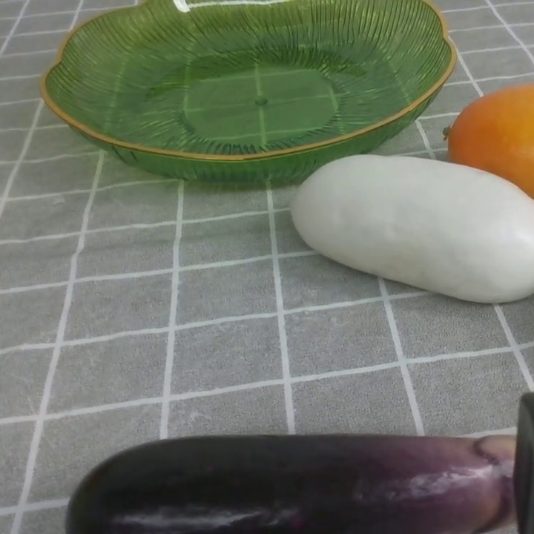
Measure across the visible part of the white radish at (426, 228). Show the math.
Actual size ≈ 5.5 cm
Edges: (411, 285), (444, 162)
Size in pixels = √((444 - 411)² + (285 - 162)²) = 127 px
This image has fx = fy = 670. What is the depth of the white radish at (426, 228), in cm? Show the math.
Distance from the camera = focal length × actual size / size in pixels = 670 × 5.5 / 127 = 29.0 cm
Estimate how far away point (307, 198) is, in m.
0.304
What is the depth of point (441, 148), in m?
0.391
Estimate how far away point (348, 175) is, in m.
0.296
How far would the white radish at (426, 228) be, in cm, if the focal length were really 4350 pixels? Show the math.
Distance from the camera = focal length × actual size / size in pixels = 4350 × 5.5 / 127 = 188.4 cm
